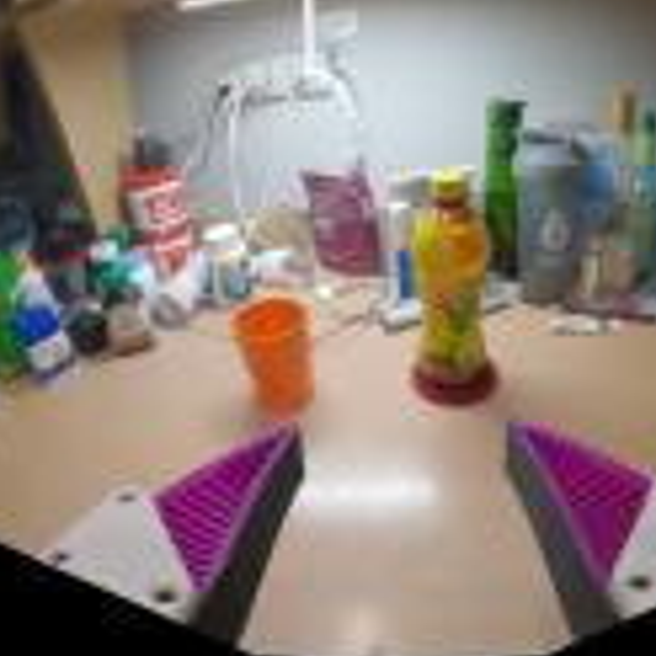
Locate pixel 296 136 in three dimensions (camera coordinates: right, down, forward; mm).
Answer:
(-65, -340, 789)

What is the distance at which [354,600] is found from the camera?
0.966 feet

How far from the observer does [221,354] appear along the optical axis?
1.879 feet

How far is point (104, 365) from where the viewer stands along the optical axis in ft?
1.877

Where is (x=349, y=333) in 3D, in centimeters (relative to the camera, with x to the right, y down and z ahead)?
(2.6, 0.7, 58.1)

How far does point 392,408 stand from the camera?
46.2 centimetres

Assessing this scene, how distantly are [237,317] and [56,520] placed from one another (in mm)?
291

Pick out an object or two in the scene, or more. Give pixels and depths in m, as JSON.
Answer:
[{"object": "light wooden desk", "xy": [392, 509], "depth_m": 0.360}, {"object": "orange cup", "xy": [274, 349], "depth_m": 0.427}, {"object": "yellow bottle", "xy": [450, 280], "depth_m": 0.385}, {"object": "green bottle", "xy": [498, 184], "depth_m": 0.571}]

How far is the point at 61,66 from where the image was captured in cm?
49.8

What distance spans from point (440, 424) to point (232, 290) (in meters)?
0.347

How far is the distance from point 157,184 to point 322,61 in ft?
1.110

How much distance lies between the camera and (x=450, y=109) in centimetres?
70.9

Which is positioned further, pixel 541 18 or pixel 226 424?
pixel 541 18

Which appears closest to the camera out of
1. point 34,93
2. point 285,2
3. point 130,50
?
point 285,2

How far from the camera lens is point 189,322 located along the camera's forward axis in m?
0.646

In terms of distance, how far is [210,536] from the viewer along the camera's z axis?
9.8 cm

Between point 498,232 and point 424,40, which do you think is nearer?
point 498,232

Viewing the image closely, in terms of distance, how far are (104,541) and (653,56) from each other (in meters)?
0.928
